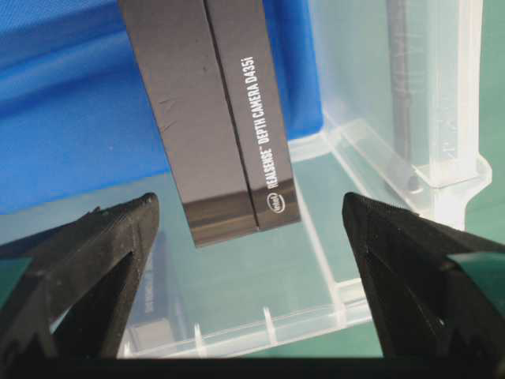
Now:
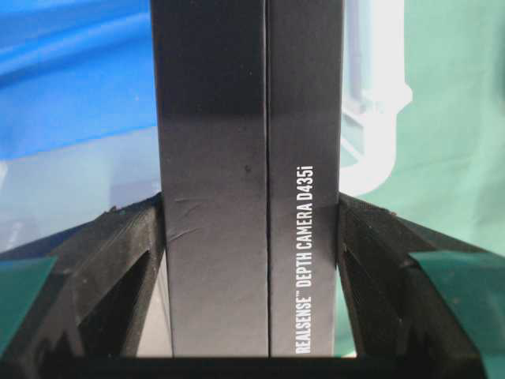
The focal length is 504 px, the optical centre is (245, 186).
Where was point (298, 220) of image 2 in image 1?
moved
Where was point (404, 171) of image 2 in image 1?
[468, 213]
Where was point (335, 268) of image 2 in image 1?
moved
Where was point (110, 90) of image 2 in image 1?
[79, 140]
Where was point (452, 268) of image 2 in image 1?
on the gripper
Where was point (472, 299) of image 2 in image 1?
on the gripper
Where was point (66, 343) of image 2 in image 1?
on the gripper
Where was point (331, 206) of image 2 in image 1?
moved
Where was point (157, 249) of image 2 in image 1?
on the gripper
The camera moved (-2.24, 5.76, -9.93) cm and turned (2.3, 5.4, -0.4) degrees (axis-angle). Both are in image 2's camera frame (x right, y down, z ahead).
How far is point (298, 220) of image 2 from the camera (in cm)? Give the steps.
Same point in image 1: it moved, so can't triangulate
Estimated depth ≈ 15.4 cm
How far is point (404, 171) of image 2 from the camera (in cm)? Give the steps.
Same point in image 1: (468, 213)
Lens distortion: small
Without the rotation = (468, 213) rotated by (-2.3, -5.4, 0.4) degrees = (414, 233)
Parallax in y = 233 - 171 = 62 px
Pixels from centre = 233 - 186 = 47 px
Depth = (focal length · move down - pixels from centre · move ahead) / parallax = (504 · 5.76 - 47 · (-9.93)) / 62 = (2903.04 - (-466.71)) / 62 = 3369.75 / 62 = 54.4 cm
